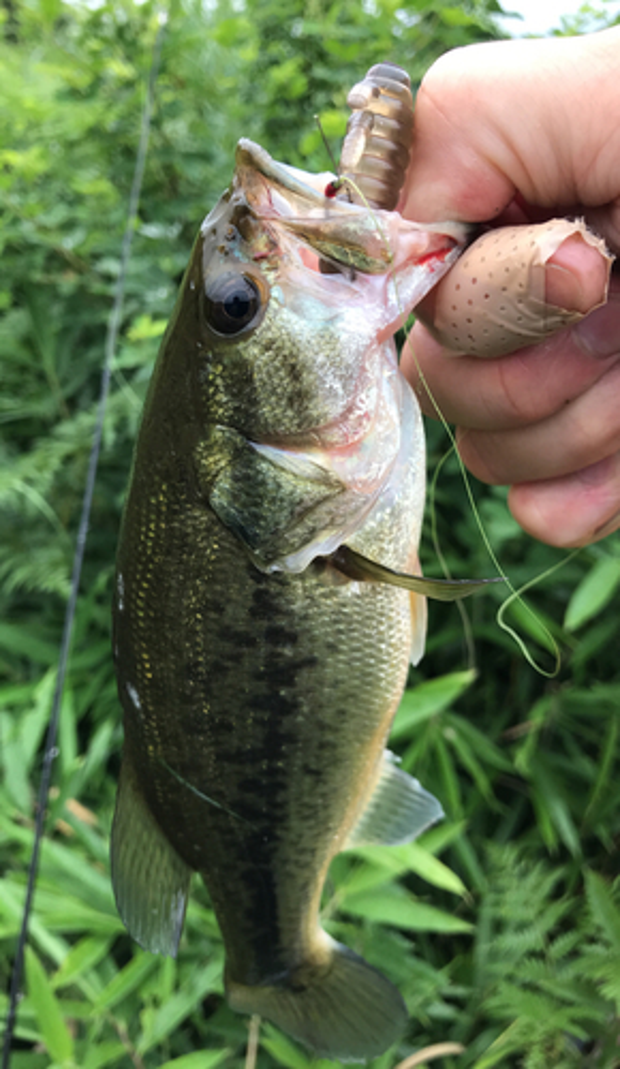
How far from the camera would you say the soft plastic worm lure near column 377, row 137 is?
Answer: 18.1 cm
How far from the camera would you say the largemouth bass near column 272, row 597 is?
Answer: 20.9 cm
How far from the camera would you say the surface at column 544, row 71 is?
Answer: 18.1 cm
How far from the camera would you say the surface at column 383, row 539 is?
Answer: 20.8 cm
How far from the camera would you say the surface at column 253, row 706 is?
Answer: 22.0 cm
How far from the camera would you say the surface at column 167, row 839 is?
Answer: 24.1 cm
